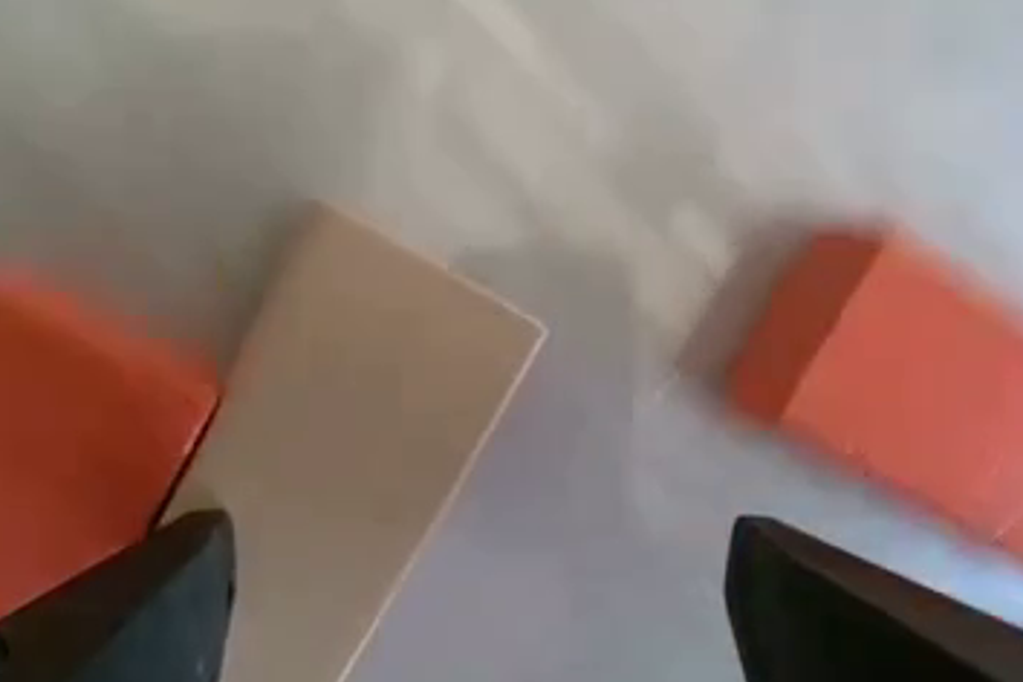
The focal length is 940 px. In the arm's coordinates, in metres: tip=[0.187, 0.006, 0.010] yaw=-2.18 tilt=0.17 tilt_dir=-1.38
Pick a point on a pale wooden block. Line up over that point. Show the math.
Pale wooden block: at (354, 463)
Spot straight below the gripper: (461, 501)
Gap right in the picture: about -0.015 m
Gap up in the picture: about 0.010 m
Picture right, in the arm's axes = (cos(yaw), sin(yaw)) = (cos(-2.18), sin(-2.18)) = (-0.572, -0.820)
Picture up, in the arm's axes = (-sin(yaw), cos(yaw)) = (0.820, -0.572)
Move = gap right * picture right + gap up * picture up = -0.015 * (-0.572, -0.820) + 0.010 * (0.820, -0.572) = (0.017, 0.007) m
Goal = tip + move = (0.187, 0.006) + (0.017, 0.007) = (0.204, 0.013) m
Distance to move = sqrt(0.017^2 + 0.007^2) = 0.018 m
Lined up before the move (within 0.02 m)? 0.018 < 0.02, so yes
